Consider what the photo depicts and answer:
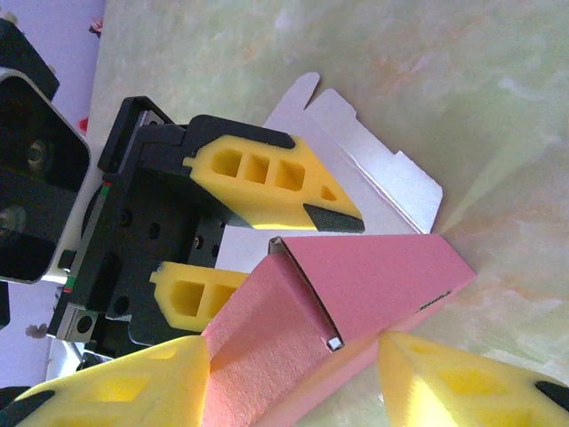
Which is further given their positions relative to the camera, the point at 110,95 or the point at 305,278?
the point at 110,95

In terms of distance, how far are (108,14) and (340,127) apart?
0.553m

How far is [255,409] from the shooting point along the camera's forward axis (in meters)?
0.085

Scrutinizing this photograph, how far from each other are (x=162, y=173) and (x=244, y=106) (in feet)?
0.641

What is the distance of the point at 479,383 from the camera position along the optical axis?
70 millimetres

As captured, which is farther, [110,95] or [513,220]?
[110,95]

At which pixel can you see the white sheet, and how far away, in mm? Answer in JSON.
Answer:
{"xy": [391, 178], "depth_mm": 203}

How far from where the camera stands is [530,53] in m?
0.159

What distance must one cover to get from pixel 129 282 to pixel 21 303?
0.707 m

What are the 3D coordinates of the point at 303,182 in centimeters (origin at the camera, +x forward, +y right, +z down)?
(12.1, 0.6, -1.1)

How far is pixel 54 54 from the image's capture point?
0.586m

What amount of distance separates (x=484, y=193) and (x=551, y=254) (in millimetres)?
38

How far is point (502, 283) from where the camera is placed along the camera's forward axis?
6.31 inches

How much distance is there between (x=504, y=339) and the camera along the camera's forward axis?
6.23 inches

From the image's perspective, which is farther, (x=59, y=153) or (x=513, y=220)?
(x=513, y=220)

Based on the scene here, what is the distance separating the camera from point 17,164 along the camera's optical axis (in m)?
0.078

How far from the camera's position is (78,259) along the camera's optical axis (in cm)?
11.9

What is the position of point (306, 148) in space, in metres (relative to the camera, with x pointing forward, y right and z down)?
(0.126, 0.007, -0.024)
